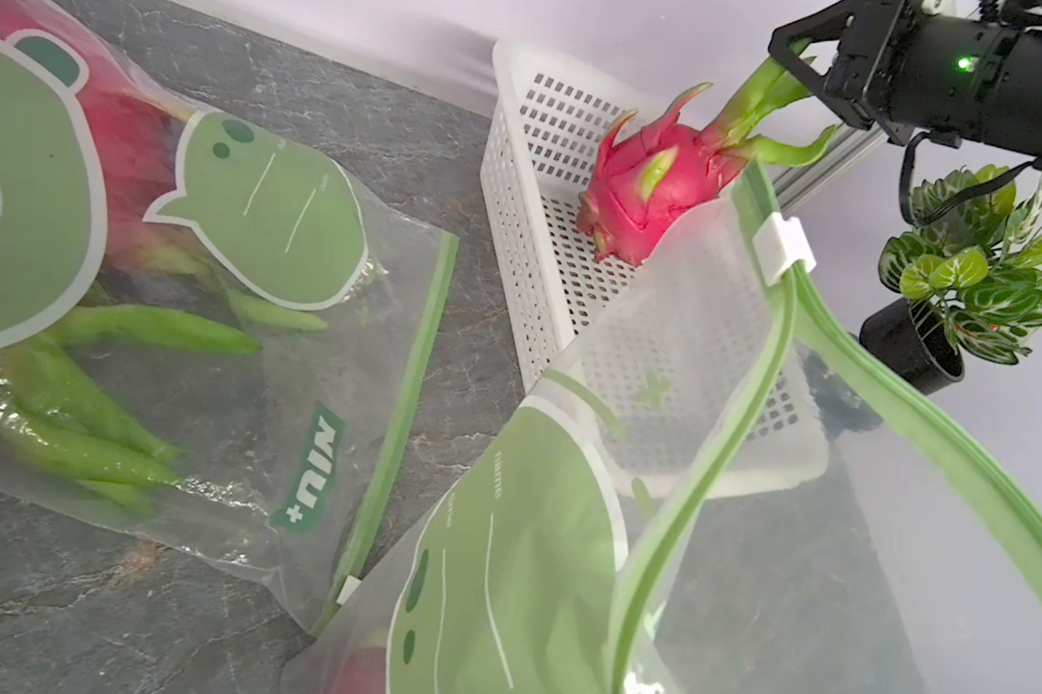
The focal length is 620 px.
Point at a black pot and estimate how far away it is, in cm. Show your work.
Position in the image: (906, 344)
Opposite edges: (874, 313), (961, 378)
Size in pixels = sqrt((961 - 874)^2 + (378 - 313)^2) = 109 px
Real size: about 9.6 cm
Depth = focal length * real size / size in pixels = 620 * 9.6 / 109 = 54.6 cm
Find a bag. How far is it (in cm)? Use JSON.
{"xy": [54, 287], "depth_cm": 24.7}
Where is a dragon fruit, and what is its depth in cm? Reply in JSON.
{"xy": [668, 165], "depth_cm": 48.3}
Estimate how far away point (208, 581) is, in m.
0.313
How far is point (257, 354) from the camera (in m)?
0.306
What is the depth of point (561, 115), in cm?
54.1
